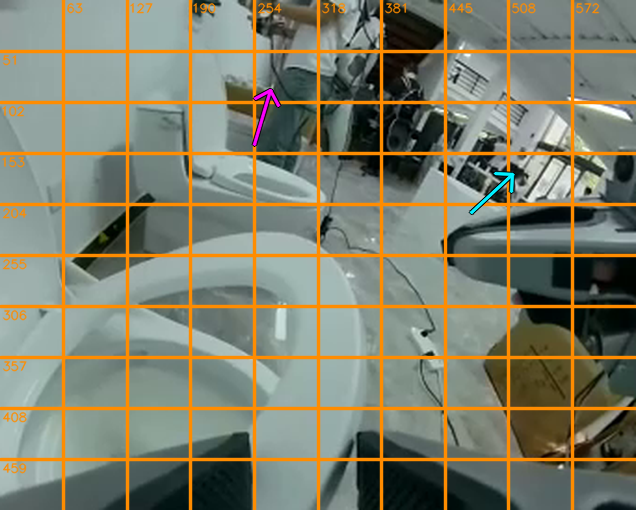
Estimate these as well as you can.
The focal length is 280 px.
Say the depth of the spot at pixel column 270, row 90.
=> about 226cm
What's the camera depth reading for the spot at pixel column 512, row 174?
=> about 487cm
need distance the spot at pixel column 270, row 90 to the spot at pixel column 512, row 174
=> about 487cm
